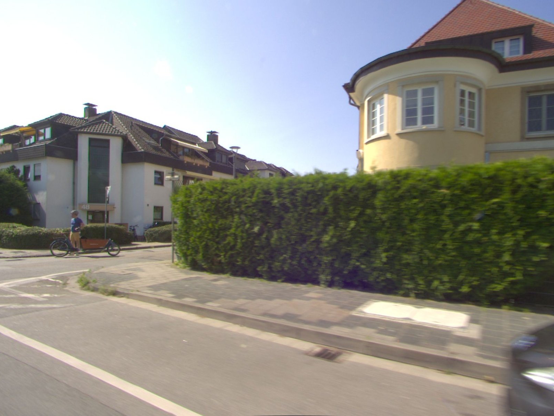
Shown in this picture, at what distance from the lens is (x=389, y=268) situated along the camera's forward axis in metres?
6.64

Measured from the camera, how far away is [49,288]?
296 inches

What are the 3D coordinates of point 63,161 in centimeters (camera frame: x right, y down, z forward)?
(-1603, -335, 2646)

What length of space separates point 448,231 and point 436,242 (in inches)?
11.3

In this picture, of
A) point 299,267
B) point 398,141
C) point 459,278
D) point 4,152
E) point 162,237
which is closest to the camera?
point 459,278

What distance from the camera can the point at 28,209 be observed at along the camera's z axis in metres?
24.2

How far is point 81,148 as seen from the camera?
87.7 ft

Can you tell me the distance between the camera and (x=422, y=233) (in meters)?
6.31

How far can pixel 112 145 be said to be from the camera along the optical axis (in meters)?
27.2

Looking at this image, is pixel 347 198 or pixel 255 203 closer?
pixel 347 198

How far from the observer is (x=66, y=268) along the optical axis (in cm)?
1019

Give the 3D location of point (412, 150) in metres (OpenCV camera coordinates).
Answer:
(4.93, -2.02, 12.17)

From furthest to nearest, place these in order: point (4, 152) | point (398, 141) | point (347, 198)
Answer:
1. point (4, 152)
2. point (398, 141)
3. point (347, 198)

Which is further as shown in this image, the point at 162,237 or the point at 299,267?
the point at 162,237

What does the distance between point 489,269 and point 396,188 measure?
7.04 feet

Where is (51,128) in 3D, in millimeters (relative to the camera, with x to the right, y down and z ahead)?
(-18594, -6327, 29139)

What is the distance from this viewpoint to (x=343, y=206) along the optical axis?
719 centimetres

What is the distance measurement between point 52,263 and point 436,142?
13.8 m

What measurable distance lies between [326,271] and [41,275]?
740 centimetres

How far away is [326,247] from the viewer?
291 inches

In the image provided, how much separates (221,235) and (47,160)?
75.1 ft

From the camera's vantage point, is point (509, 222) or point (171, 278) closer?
point (509, 222)

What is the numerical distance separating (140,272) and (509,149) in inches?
538
